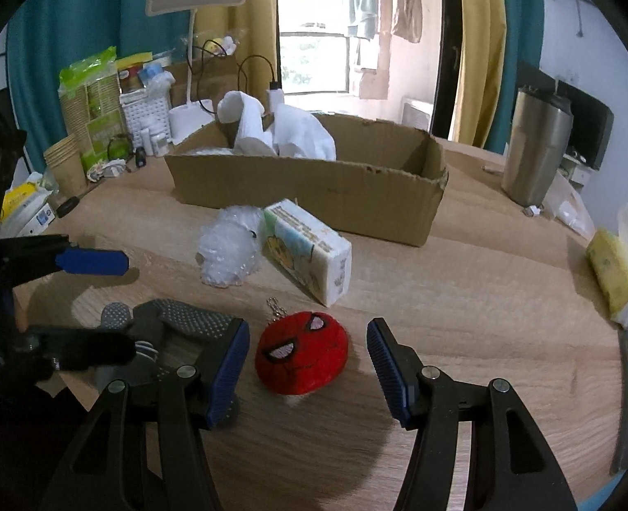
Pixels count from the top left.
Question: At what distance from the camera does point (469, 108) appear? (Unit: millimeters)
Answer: Close to 688 mm.

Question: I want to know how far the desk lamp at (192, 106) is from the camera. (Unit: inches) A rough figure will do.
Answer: Roughly 15 in.

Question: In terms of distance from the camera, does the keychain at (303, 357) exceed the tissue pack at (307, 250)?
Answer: No.

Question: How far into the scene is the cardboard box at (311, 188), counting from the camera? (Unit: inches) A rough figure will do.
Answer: Around 7 in.

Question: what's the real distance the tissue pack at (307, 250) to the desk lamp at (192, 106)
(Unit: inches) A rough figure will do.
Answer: Straight line: 18 in.

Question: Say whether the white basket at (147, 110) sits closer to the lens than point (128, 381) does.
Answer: No.

